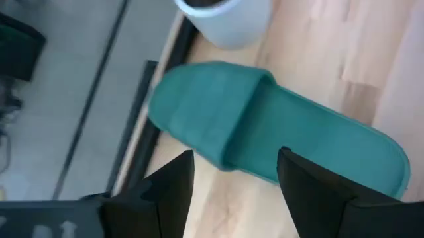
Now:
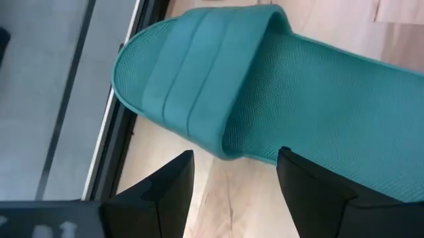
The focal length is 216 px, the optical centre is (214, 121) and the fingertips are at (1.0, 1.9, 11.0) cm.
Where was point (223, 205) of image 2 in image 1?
[221, 205]
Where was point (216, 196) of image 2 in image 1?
[216, 198]
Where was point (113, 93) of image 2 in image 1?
[146, 114]
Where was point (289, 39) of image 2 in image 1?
[275, 89]
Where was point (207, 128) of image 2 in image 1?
[212, 149]
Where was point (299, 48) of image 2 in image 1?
[282, 96]
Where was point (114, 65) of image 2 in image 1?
[150, 95]
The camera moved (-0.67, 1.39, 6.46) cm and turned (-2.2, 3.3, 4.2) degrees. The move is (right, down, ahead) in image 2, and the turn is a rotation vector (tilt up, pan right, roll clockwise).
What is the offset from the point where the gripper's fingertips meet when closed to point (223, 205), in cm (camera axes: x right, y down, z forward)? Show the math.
In image 1: (221, 205)
Lens distortion: small
With the camera's turn undone = (221, 205) rotated by (2.2, -3.3, -4.2) degrees = (214, 195)
Disparity in y = 195 - 205 = -10 px
Pixels from centre = 195 - 121 = 74 px
Depth = (focal length * move down - pixels from centre * move ahead) / disparity = (216 * 1.39 - 74 * 6.46) / (-10) = (300.24 - 478.04) / (-10) = -177.8 / (-10) = 17.8 cm
Right of the camera = (x - centre x) * depth / focal length = (223 - 214) * 17.8 / 216 = 0.7 cm
Down from the camera = (y - centre y) * depth / focal length = (205 - 121) * 17.8 / 216 = 6.9 cm
From the fingertips = (right, down, depth) - fingertips = (0.7, 6.9, 17.8) - (1.0, 1.9, 11.0) = (-0.3, 5.0, 6.8) cm
Is that point where the fingertips would close? no
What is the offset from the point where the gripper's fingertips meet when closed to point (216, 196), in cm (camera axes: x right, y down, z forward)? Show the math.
In image 1: (216, 198)
Lens distortion: small
With the camera's turn undone = (216, 198) rotated by (2.2, -3.3, -4.2) degrees = (209, 189)
Disparity in x = 209 - 216 = -7 px, too small to triangulate
Depth by eye ≈ 18.5 cm
Right of the camera = (x - centre x) * depth / focal length = (216 - 214) * 18.5 / 216 = 0.2 cm
Down from the camera = (y - centre y) * depth / focal length = (196 - 121) * 18.5 / 216 = 6.4 cm
From the fingertips = (right, down, depth) - fingertips = (0.2, 6.4, 18.5) - (1.0, 1.9, 11.0) = (-0.8, 4.5, 7.5) cm
Is that point where the fingertips would close? no
